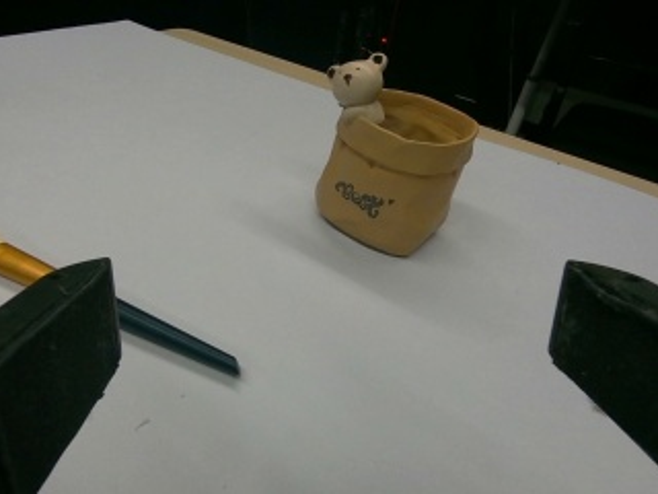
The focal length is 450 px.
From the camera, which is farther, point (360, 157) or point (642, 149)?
point (642, 149)

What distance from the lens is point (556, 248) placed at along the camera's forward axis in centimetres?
31.0

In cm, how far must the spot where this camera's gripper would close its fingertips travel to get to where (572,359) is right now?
5.4

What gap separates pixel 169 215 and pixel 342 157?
116 mm

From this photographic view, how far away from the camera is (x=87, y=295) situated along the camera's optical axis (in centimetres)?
7.1

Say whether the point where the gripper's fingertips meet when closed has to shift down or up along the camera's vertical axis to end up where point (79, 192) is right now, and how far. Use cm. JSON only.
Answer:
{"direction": "up", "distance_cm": 4.3}

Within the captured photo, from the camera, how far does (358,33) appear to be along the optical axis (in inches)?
74.30

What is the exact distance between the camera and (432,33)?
1921 millimetres

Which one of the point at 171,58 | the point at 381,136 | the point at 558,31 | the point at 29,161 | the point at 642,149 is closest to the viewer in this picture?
the point at 381,136

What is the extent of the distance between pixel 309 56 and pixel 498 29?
2.367 feet

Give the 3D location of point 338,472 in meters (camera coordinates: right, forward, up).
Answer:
(0.003, 0.172, -0.087)

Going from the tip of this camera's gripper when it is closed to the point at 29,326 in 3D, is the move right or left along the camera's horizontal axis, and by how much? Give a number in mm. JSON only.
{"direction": "left", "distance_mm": 41}

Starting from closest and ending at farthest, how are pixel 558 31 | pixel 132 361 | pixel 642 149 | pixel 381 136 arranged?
1. pixel 132 361
2. pixel 381 136
3. pixel 642 149
4. pixel 558 31

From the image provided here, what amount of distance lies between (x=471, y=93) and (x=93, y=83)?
1821 mm

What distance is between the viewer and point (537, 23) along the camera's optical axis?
61.85 inches

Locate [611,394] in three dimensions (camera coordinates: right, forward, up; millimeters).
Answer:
(47, 79, -25)

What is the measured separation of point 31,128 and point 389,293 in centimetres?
31.6

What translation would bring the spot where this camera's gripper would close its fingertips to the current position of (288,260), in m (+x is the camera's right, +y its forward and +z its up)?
(-0.024, 0.151, -0.002)

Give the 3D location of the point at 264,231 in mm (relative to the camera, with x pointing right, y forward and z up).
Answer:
(-42, 282, 10)

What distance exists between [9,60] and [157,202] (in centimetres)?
32.9

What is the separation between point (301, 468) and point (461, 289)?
0.142 metres

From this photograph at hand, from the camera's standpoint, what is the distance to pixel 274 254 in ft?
0.872

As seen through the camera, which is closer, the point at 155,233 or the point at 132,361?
the point at 132,361

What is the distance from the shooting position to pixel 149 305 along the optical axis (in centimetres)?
22.1

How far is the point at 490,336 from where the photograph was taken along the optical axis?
0.240m

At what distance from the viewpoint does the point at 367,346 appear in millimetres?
222
